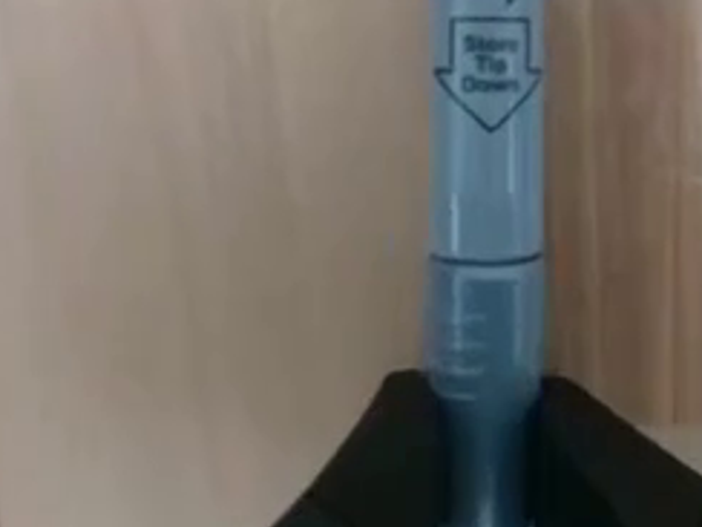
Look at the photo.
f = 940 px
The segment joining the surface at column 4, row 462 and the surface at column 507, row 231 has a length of 67 millimetres.
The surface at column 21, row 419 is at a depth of 110 millimetres.
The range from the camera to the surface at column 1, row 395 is 110 millimetres.
